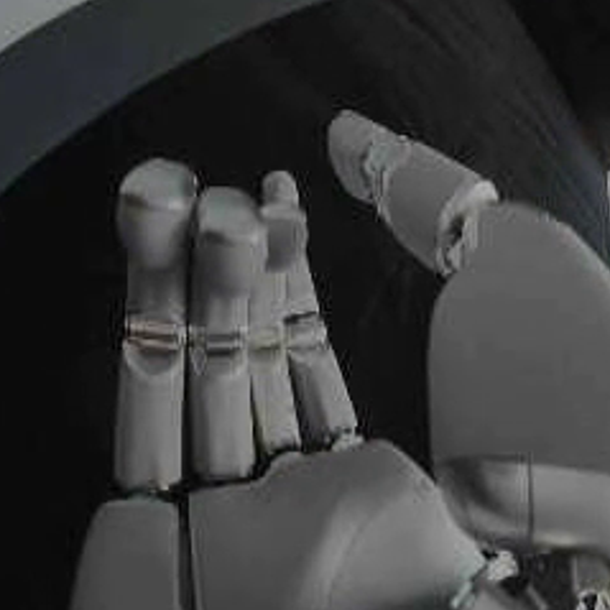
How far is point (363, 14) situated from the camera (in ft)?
3.60

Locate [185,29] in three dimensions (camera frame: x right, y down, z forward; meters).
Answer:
(-0.130, -0.216, 0.291)

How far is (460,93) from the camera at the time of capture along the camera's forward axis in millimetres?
1302

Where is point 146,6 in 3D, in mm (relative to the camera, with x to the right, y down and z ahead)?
(-141, -191, 227)

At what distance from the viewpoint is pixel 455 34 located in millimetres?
1385

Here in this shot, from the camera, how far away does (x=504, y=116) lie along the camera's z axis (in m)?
1.46

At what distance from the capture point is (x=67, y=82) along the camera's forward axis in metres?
0.22

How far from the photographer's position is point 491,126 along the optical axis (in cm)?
137.7

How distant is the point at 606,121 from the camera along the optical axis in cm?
215.5

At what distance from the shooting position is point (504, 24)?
1.75 metres

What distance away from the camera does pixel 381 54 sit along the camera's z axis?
1.11 meters

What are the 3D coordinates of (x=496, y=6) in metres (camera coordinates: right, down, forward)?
(1.308, -1.674, 1.749)
